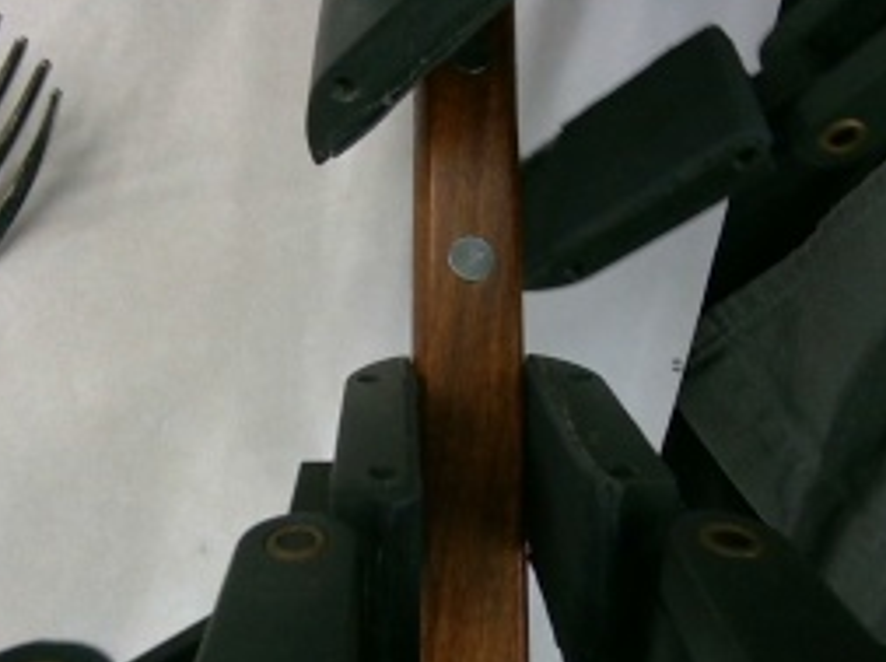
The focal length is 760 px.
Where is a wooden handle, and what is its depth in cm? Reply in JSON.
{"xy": [464, 306], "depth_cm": 8.8}
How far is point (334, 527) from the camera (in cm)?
6.6
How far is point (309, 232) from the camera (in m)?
0.150
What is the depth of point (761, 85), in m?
0.101
